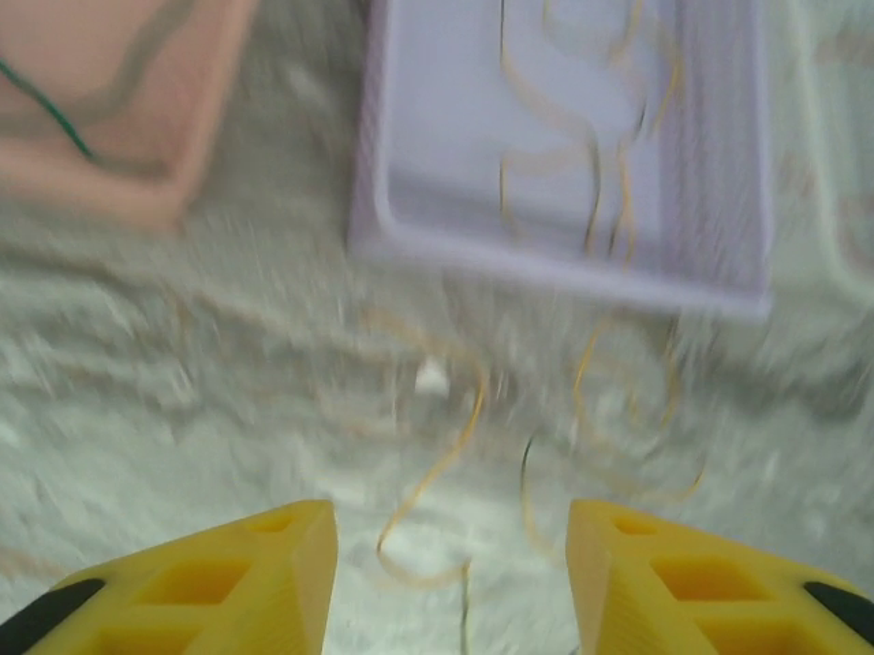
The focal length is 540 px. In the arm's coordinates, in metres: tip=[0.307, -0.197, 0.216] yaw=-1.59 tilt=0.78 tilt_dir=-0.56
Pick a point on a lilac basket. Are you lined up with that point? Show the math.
Lilac basket: pixel (441, 115)
Where the gripper would land if lowered straight down: (274, 468)
Error right in the image ~ 0.086 m
Error up in the image ~ 0.213 m
Image right, in the arm's axes = (cos(yaw), sin(yaw)) = (cos(-1.59), sin(-1.59)) = (-0.019, -1.000)
Image up, in the arm's axes = (-sin(yaw), cos(yaw)) = (1.000, -0.019)
Move = error right * image right + error up * image up = 0.086 * (-0.019, -1.000) + 0.213 * (1.000, -0.019) = (0.211, -0.090) m
Target = tip + move = (0.307, -0.197) + (0.211, -0.090) = (0.518, -0.287) m
Length of the move = sqrt(0.211**2 + (-0.090)**2) = 0.229 m
Lined up (within 0.02 m)? 0.229 >= 0.02, so no
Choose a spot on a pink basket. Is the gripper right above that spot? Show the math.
Pink basket: pixel (141, 71)
Where the gripper would land if lowered straight down: (274, 468)
Error right in the image ~ -0.077 m
Error up in the image ~ 0.193 m
Image right, in the arm's axes = (cos(yaw), sin(yaw)) = (cos(-1.59), sin(-1.59)) = (-0.019, -1.000)
Image up, in the arm's axes = (-sin(yaw), cos(yaw)) = (1.000, -0.019)
Move = error right * image right + error up * image up = -0.077 * (-0.019, -1.000) + 0.193 * (1.000, -0.019) = (0.194, 0.073) m
Target = tip + move = (0.307, -0.197) + (0.194, 0.073) = (0.501, -0.124) m
Length of the move = sqrt(0.194**2 + 0.073**2) = 0.207 m
Lined up (within 0.02 m)? 0.207 >= 0.02, so no
